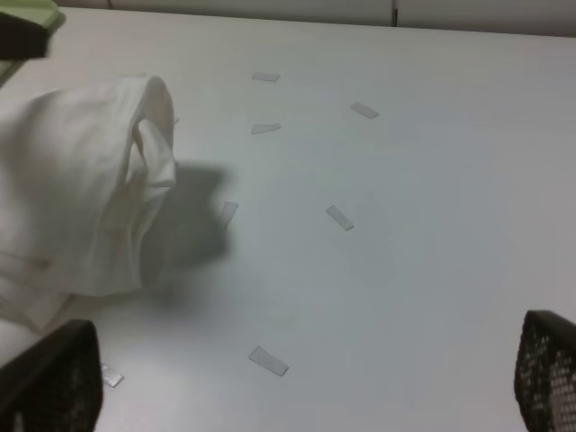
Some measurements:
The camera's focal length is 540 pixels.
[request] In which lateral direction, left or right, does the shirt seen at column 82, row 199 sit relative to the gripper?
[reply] Left, as far as I can tell.
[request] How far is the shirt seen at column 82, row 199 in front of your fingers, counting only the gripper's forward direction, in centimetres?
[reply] 24.4 centimetres ahead.
